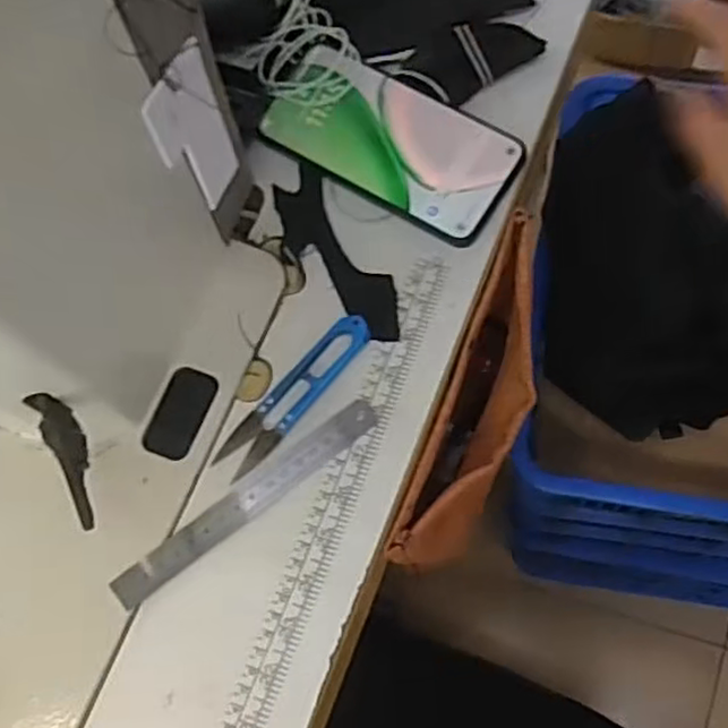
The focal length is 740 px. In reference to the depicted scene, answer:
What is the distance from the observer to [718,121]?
0.371 m

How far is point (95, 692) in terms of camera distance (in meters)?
0.397

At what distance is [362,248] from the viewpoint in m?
0.467

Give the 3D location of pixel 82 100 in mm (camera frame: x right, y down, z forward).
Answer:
(-95, -89, 283)

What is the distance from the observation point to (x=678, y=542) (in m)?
0.738

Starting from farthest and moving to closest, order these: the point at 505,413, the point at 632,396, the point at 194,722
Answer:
the point at 632,396
the point at 505,413
the point at 194,722

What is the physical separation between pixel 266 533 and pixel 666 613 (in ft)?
2.817

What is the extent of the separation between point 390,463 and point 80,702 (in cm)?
20.4

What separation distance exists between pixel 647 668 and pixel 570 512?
541mm

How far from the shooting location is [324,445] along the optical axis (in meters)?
0.427

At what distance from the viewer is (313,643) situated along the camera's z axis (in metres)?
0.387

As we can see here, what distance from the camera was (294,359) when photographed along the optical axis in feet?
1.477

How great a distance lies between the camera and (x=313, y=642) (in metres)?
0.387

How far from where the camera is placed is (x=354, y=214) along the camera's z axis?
0.476 metres

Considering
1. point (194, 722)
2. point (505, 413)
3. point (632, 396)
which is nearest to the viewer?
point (194, 722)

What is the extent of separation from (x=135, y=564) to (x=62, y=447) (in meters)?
0.086

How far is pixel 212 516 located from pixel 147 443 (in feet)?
0.189

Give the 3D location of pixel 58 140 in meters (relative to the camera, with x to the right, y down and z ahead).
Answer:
(-0.104, -0.075, 0.283)

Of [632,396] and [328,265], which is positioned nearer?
[328,265]

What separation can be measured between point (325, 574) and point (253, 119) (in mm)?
288

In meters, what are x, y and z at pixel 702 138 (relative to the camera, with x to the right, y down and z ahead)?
(0.176, -0.116, 0.379)

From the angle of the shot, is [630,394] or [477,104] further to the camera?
[630,394]

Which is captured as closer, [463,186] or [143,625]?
[143,625]
